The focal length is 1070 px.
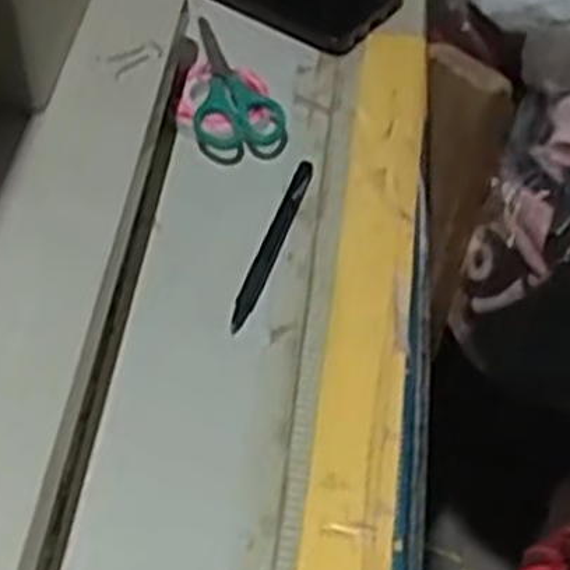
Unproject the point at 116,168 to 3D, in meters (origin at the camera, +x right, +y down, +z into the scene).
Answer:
(-0.087, -0.059, 0.555)

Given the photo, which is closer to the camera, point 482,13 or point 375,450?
point 375,450

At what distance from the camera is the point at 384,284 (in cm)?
56.3

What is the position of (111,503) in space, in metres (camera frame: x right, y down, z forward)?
(-0.078, 0.098, 0.469)

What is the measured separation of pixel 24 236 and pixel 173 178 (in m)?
0.135

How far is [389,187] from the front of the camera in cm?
61.0

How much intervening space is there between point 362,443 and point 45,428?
14.7 cm

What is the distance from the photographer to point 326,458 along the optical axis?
49.1 cm

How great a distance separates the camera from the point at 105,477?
0.476 metres

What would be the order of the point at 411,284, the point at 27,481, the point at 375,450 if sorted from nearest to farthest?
the point at 27,481 → the point at 375,450 → the point at 411,284

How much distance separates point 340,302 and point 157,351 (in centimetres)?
10.0

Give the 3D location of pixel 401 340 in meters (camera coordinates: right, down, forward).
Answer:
(0.058, 0.028, 0.535)

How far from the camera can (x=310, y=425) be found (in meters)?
0.508

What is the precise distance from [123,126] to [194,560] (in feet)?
0.756

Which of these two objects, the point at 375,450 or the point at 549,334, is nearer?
the point at 375,450

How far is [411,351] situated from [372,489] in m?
0.085

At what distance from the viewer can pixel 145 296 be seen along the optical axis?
0.549 meters

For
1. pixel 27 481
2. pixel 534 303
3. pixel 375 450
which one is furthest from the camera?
pixel 534 303

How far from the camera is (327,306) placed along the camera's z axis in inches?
21.93

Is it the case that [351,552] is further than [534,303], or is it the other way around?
[534,303]

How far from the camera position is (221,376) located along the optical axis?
52.1 centimetres

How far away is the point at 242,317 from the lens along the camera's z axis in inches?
21.38

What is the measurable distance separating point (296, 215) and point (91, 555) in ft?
0.755
